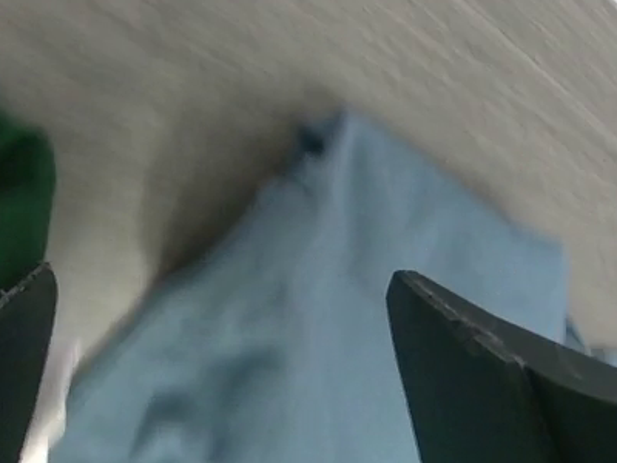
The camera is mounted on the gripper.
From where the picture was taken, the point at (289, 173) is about 0.198 metres away.
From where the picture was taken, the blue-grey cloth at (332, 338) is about 0.227 metres away.
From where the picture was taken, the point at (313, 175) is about 0.203 metres away.
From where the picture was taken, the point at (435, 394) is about 0.121 metres away.
